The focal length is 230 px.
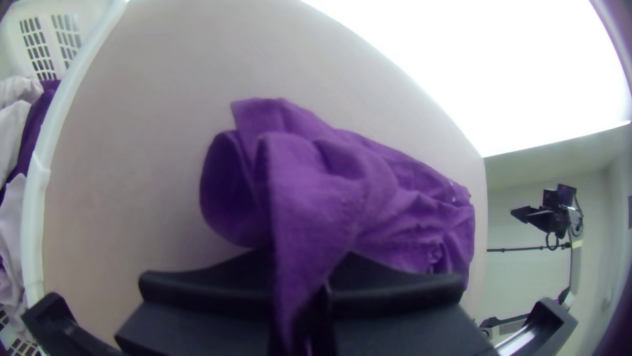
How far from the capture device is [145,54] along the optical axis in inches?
6.45

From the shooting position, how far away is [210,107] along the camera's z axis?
19.9 cm

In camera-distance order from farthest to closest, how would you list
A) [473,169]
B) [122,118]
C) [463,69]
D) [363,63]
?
[473,169] > [463,69] > [363,63] > [122,118]

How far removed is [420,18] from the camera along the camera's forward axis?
0.370 meters

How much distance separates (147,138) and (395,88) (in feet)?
1.363

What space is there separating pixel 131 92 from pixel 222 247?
6.68 inches

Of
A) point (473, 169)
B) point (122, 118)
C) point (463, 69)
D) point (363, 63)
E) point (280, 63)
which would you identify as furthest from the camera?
point (473, 169)

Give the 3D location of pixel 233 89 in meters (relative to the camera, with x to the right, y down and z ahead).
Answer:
(-0.069, -0.096, 0.214)

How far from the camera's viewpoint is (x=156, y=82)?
17.1 cm

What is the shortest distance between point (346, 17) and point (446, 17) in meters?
0.257

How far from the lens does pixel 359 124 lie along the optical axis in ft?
1.007

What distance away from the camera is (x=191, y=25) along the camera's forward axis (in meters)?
0.193

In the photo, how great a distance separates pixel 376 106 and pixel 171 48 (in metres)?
0.306

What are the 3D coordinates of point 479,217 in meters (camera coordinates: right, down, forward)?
(0.651, 0.126, 0.628)

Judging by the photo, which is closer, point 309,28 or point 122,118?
point 122,118

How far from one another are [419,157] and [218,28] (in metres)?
0.396

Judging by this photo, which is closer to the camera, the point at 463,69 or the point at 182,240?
the point at 182,240

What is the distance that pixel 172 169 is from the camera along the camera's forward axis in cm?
17.4

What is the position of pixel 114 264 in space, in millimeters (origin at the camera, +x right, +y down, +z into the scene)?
(-154, 68, 132)

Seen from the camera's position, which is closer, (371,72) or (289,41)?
(289,41)

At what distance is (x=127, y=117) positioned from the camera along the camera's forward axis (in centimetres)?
15.4

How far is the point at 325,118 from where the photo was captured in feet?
0.901

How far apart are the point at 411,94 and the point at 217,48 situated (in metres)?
0.398
